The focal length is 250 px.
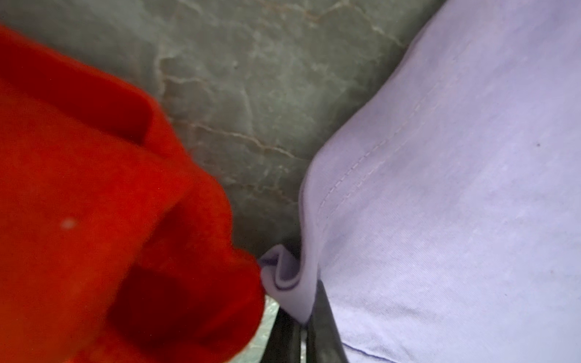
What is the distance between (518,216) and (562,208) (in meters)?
0.024

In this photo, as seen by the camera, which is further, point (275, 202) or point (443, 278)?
point (443, 278)

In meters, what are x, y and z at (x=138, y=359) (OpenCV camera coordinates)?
(-0.035, 0.039, 0.064)

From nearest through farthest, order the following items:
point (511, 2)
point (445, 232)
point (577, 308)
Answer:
point (511, 2)
point (445, 232)
point (577, 308)

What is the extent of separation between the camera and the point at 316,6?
0.061m

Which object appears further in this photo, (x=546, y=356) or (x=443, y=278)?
(x=546, y=356)

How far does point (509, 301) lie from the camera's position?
4.82 inches

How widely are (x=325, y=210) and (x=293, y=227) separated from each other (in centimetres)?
1.3

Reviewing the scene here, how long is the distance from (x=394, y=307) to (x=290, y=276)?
5.6cm

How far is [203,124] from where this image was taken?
6.8cm

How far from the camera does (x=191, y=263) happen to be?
0.232 ft

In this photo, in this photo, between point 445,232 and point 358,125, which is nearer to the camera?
point 358,125

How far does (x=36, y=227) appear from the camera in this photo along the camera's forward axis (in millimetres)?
40

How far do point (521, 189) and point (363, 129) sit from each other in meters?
0.073

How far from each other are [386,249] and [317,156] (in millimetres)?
48

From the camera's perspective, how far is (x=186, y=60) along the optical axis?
0.061m

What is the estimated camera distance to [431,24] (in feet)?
0.217

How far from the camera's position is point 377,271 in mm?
101

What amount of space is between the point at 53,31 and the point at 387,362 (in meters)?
0.167

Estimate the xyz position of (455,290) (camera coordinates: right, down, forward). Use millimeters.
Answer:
(75, 46, 111)

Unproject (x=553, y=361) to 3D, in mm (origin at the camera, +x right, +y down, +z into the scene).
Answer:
(172, 110, 161)

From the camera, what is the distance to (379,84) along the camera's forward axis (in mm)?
72

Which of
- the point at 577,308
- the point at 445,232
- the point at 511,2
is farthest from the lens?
the point at 577,308
